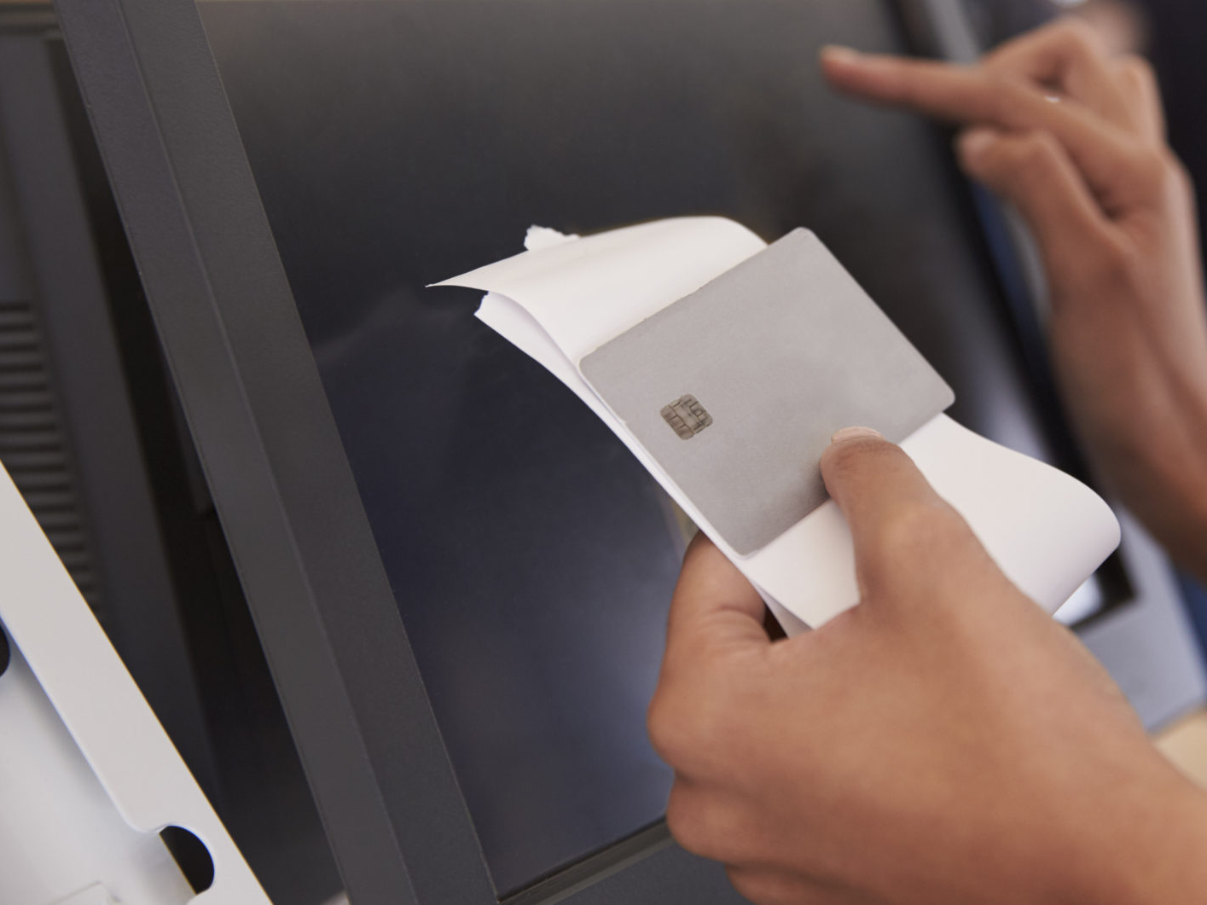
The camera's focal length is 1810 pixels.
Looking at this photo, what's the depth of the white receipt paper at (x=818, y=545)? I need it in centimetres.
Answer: approx. 38.3 centimeters
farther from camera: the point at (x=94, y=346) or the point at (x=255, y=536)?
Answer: the point at (x=94, y=346)
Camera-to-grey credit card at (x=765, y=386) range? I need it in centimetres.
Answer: approx. 39.3 centimeters
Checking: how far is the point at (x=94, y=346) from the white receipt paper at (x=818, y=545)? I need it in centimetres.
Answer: approx. 18.6 centimeters
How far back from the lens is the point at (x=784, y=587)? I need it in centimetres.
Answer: approx. 37.6 centimeters
